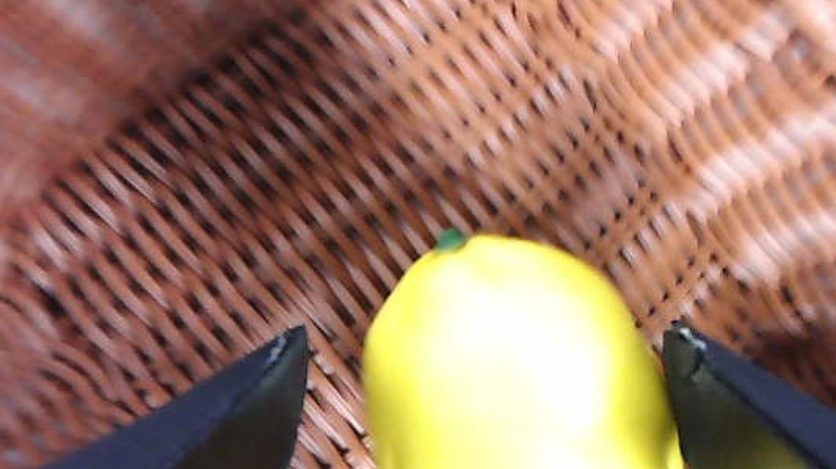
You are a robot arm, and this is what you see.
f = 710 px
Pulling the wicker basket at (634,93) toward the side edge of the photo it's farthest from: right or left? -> left
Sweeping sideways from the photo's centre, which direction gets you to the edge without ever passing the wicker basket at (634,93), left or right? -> left
